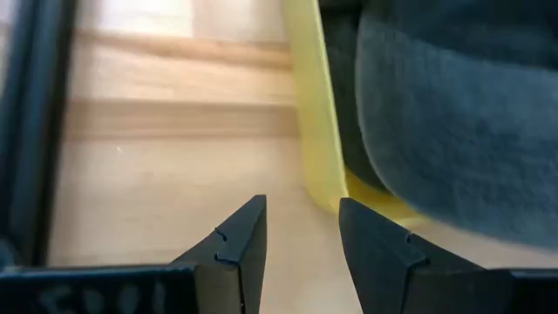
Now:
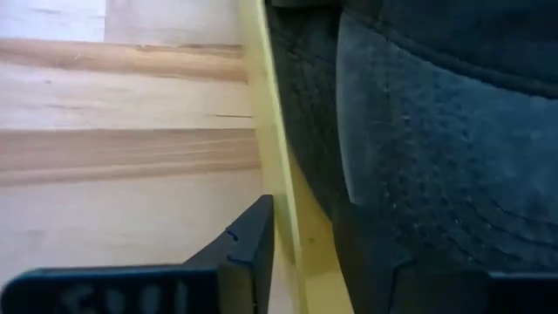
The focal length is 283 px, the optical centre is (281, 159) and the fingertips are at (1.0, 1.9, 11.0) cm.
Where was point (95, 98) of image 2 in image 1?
[185, 78]
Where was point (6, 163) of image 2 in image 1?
[124, 123]
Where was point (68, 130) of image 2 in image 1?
[166, 101]
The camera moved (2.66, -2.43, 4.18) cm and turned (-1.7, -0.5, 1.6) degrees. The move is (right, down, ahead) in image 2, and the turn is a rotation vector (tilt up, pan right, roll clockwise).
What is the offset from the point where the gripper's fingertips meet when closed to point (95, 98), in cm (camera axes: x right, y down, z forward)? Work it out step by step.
Same point in image 1: (185, 78)
Lens distortion: small
Corrected for the turn = (185, 78) rotated by (1.7, 0.5, -1.6) degrees = (185, 72)
Disparity in x = 185 - 95 = 90 px
Pixels from centre = 185 - 281 = -96 px
Depth = (focal length * move right - pixels from centre * move ahead) / disparity = (283 * 2.66 - (-96) * 4.18) / 90 = (752.78 - (-401.28)) / 90 = 1154.06 / 90 = 12.8 cm
Right of the camera = (x - centre x) * depth / focal length = (95 - 281) * 12.8 / 283 = -8.4 cm
Down from the camera = (y - centre y) * depth / focal length = (98 - 159) * 12.8 / 283 = -2.8 cm
From the fingertips = (right, down, depth) - fingertips = (-8.4, -2.8, 12.8) - (1.0, 1.9, 11.0) = (-9.4, -4.7, 1.8) cm
Between the fingers? no
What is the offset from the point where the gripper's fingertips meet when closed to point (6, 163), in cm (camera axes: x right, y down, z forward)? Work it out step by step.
Same point in image 1: (124, 123)
Lens distortion: small
Corrected for the turn = (124, 123) rotated by (1.7, 0.5, -1.6) degrees = (126, 119)
Disparity in x = 126 - 6 = 120 px
Pixels from centre = 126 - 281 = -155 px
Depth = (focal length * move right - pixels from centre * move ahead) / disparity = (283 * 2.66 - (-155) * 4.18) / 120 = (752.78 - (-647.9)) / 120 = 1400.68 / 120 = 11.7 cm
Right of the camera = (x - centre x) * depth / focal length = (6 - 281) * 11.7 / 283 = -11.4 cm
Down from the camera = (y - centre y) * depth / focal length = (163 - 159) * 11.7 / 283 = 0.2 cm
From the fingertips = (right, down, depth) - fingertips = (-11.4, 0.2, 11.7) - (1.0, 1.9, 11.0) = (-12.4, -1.7, 0.7) cm
Between the fingers? no
